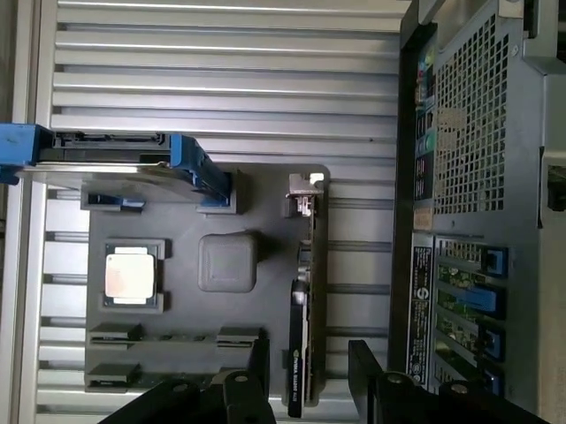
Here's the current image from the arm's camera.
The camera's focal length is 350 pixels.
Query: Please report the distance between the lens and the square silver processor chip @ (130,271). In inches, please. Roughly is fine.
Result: 12 inches.
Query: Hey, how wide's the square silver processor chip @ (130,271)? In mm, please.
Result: 42 millimetres.
